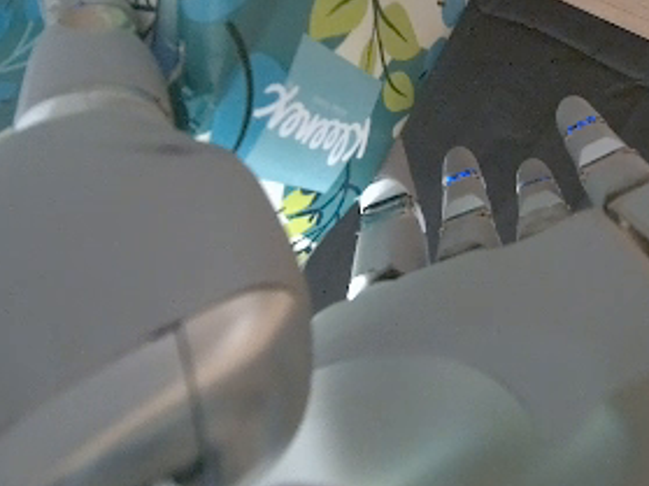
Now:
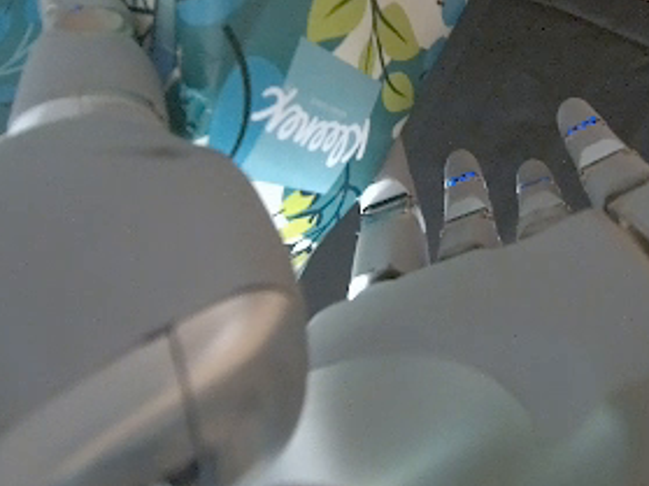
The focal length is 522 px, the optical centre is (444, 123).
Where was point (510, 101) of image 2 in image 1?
[490, 117]
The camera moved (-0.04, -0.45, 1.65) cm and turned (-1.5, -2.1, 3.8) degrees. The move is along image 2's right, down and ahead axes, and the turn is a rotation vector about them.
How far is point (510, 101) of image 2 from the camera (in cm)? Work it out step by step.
Match in image 1: (490, 117)
Lens distortion: small
Without the rotation = (490, 117) rotated by (1.5, 2.1, -3.8) degrees = (508, 100)
Shift in x = 508 - 510 = -2 px, too small to triangulate
Depth by eye ≈ 72.5 cm
